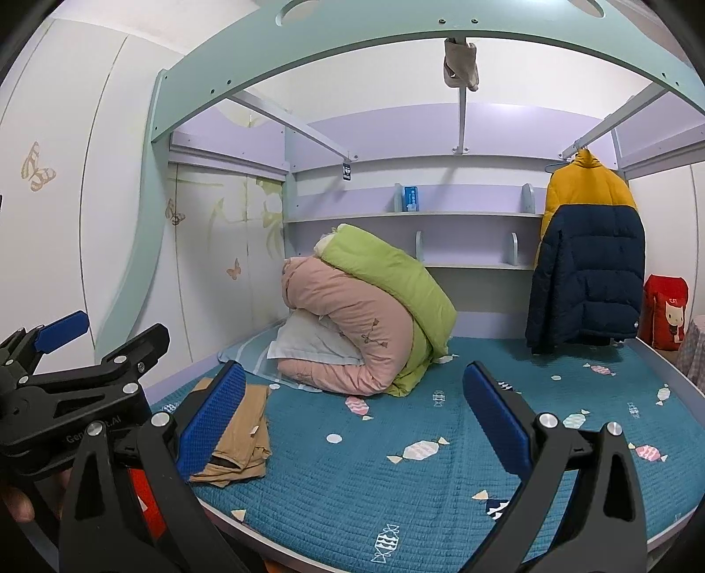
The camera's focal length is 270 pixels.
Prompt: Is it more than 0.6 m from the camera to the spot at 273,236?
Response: yes

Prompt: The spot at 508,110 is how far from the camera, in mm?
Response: about 1059 mm

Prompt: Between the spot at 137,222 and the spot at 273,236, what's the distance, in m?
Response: about 0.864 m

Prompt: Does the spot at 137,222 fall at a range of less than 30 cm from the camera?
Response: no

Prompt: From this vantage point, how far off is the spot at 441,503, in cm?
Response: about 42.1 cm

